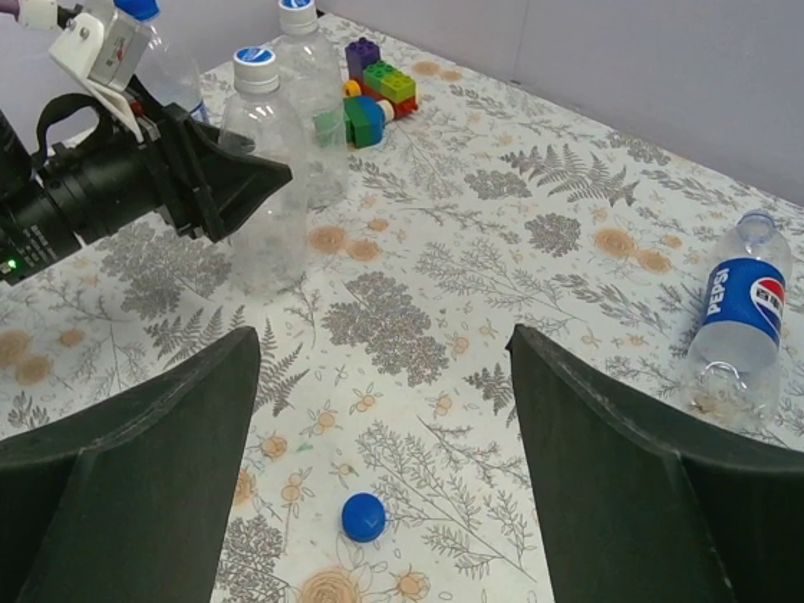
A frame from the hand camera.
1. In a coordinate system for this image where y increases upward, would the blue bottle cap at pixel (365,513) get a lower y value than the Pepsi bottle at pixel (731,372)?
yes
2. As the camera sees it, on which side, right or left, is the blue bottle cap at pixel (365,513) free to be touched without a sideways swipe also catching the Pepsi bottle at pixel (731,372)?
left
